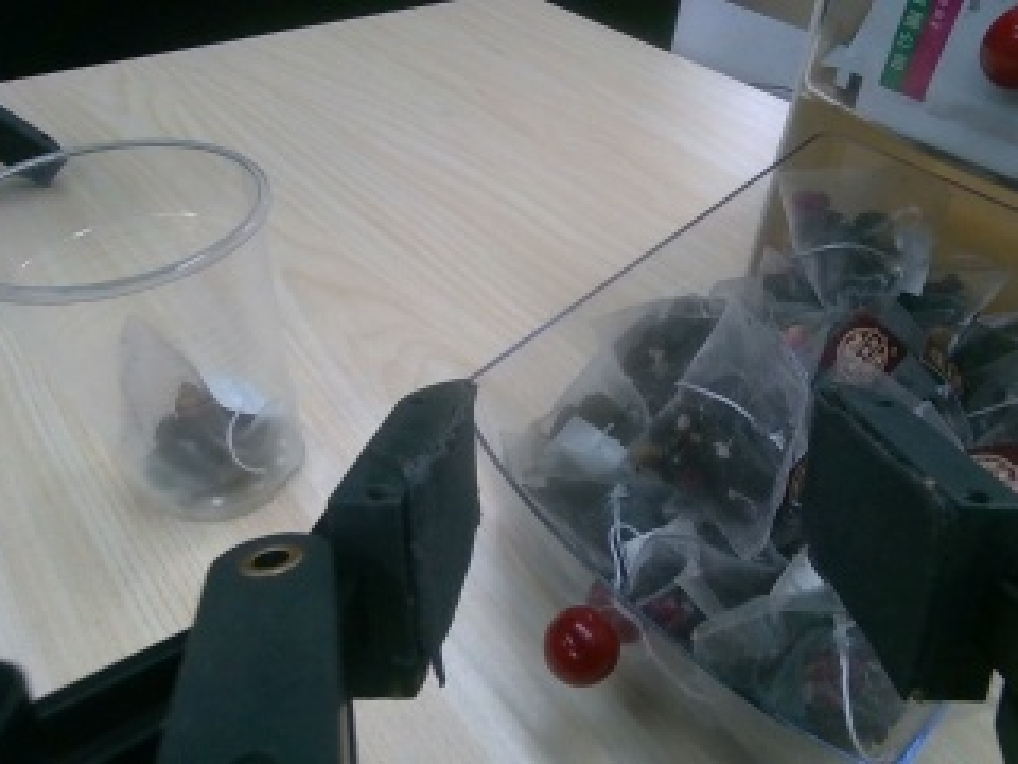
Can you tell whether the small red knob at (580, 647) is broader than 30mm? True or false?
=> false
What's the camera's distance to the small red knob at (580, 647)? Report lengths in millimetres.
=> 154
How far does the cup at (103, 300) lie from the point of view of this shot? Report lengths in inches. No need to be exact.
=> 6
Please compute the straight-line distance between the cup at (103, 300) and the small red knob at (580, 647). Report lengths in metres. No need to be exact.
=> 0.12
